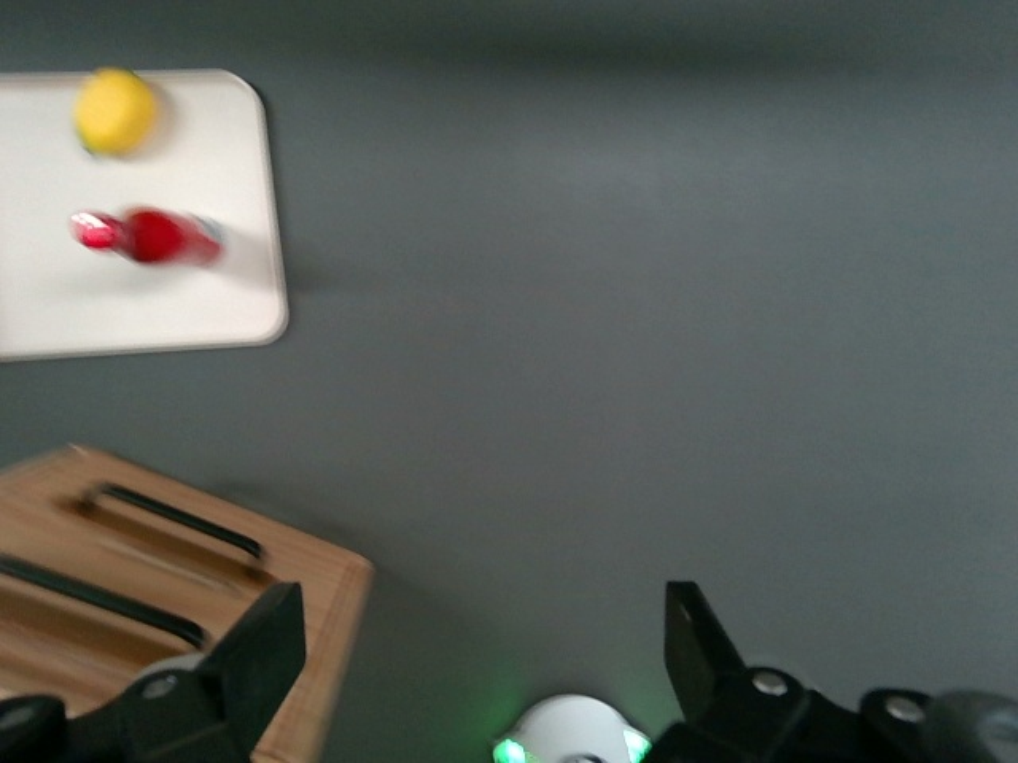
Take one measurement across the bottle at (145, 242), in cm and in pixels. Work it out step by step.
Real size ≈ 4.4 cm
Opposite edges: (145, 263), (146, 209)
Size in pixels = √((146 - 145)² + (263 - 209)²) = 54 px
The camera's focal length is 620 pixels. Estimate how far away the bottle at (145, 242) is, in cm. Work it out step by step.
Depth = focal length × real size / size in pixels = 620 × 4.4 / 54 = 50.5 cm
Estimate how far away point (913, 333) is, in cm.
71.3
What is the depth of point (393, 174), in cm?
62.1
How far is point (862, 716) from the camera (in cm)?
9.2
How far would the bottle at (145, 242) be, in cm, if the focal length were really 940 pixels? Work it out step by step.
Depth = focal length × real size / size in pixels = 940 × 4.4 / 54 = 76.6 cm
